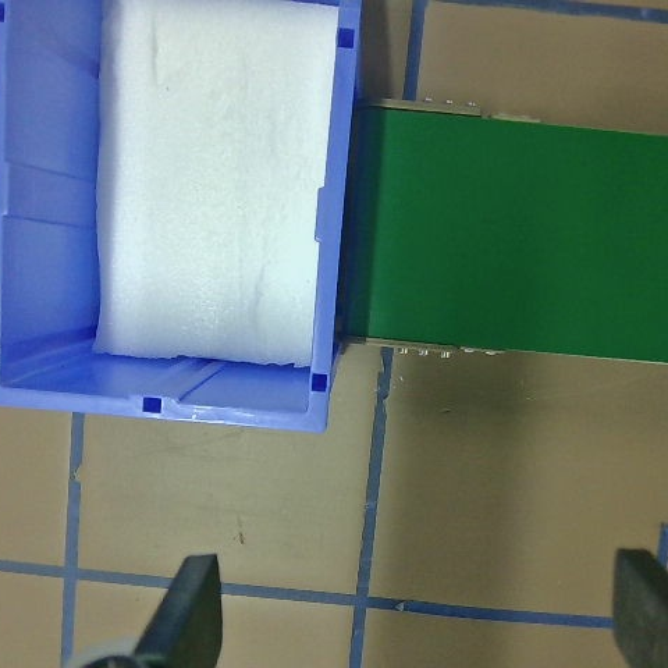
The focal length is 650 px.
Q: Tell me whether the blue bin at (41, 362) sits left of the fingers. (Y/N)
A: Y
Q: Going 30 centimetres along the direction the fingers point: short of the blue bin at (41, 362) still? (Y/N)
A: N
